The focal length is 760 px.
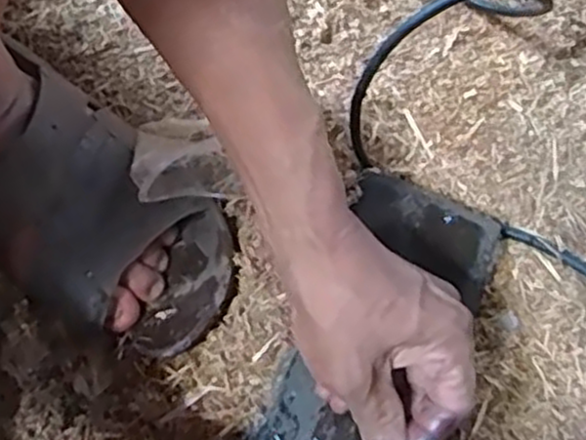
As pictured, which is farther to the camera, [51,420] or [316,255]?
[51,420]

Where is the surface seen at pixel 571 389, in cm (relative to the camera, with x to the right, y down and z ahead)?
(17.3, 10.5, 47.9)

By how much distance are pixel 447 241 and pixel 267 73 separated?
174mm

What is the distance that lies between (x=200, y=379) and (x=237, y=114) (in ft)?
0.56

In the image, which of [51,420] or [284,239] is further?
[51,420]

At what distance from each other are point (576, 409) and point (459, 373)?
139mm

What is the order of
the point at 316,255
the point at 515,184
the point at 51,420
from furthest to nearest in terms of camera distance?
the point at 515,184, the point at 51,420, the point at 316,255

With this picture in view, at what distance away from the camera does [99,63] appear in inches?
21.32

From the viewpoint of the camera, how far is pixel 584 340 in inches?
18.96

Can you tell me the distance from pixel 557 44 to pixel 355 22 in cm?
14.5

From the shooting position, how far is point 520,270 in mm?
492

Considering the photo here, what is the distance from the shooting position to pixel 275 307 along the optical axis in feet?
1.50

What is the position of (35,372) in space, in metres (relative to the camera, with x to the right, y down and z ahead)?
(-0.152, 0.089, 0.457)

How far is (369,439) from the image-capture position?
39.7 cm

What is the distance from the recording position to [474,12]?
548 millimetres

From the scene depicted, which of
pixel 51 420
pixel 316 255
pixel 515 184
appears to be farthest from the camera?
pixel 515 184

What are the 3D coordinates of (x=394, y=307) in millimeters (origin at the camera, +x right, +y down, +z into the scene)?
(48, 42, 366)

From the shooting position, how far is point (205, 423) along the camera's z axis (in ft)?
1.46

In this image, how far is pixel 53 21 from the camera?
21.52 inches

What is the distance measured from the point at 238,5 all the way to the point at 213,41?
0.068 ft

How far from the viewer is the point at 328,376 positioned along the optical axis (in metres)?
0.37

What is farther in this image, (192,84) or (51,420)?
(51,420)

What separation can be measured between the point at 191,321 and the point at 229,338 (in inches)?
0.95
